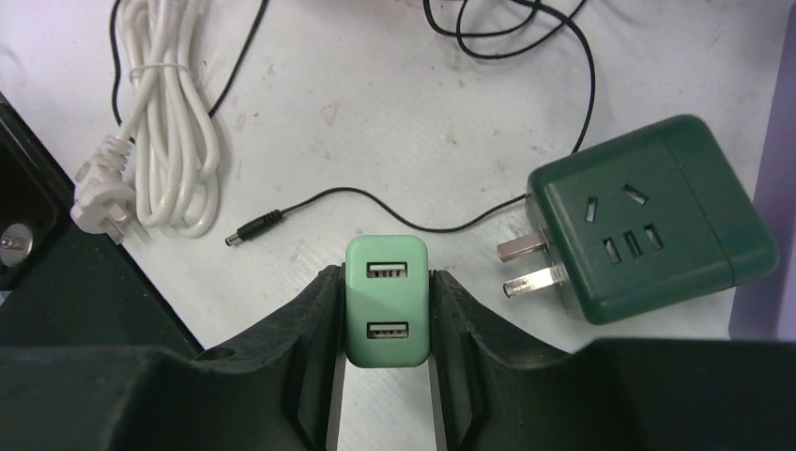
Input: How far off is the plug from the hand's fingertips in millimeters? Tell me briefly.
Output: 28 mm away.
